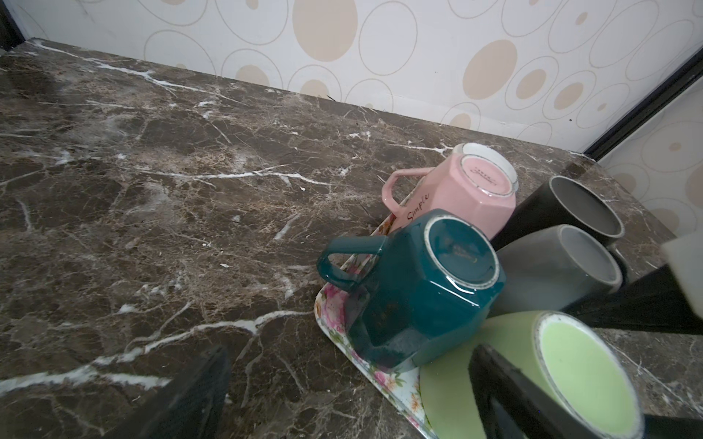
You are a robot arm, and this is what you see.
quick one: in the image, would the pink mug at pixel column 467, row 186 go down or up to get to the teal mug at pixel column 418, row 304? down
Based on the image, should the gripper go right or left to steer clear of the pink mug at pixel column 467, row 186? left
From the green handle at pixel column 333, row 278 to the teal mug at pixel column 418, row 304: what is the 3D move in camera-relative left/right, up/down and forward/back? right: 5.2 centimetres / down: 0.2 centimetres / back: 5.2 centimetres
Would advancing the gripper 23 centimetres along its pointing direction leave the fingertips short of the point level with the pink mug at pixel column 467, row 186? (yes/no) no
